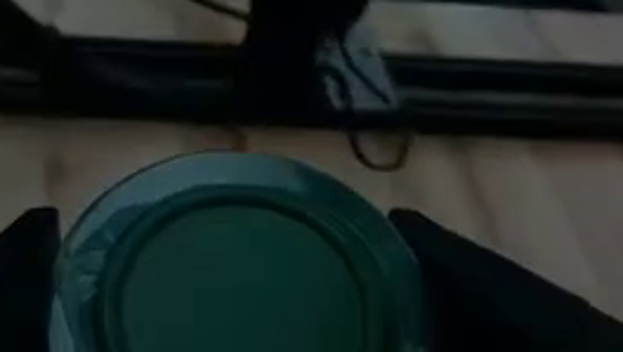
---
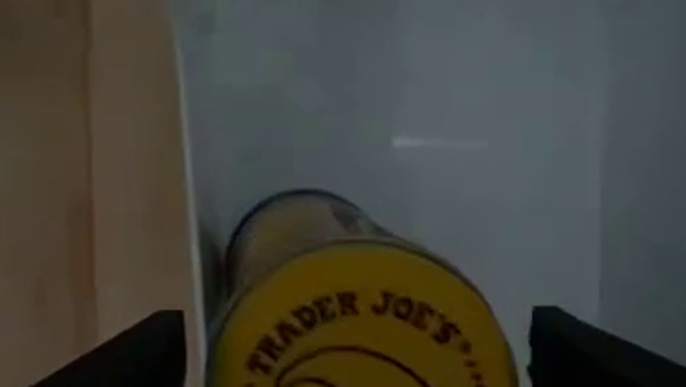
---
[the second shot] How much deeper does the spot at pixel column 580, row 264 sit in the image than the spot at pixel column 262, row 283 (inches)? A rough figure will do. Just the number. 5
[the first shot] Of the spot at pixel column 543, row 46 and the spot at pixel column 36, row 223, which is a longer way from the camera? spot at pixel column 543, row 46
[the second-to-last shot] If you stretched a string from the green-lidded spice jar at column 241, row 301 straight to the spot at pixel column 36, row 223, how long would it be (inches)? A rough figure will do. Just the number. 1
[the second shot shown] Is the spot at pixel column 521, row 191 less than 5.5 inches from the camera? no
